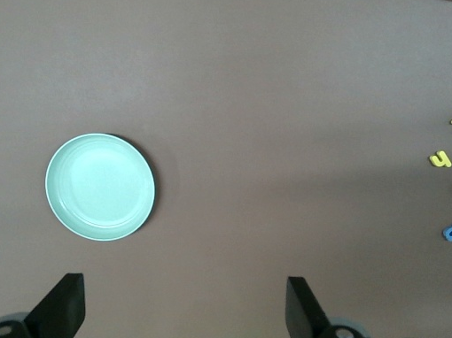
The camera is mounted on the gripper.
[request] Looking at the green plate, how wide is it? A rough figure will do. Write numbers in words.
[reply] Twenty centimetres.
[request] Please report the distance between the lens and the green plate. A rough figure will do. Write numbers in words.
[reply] Sixty-four centimetres.
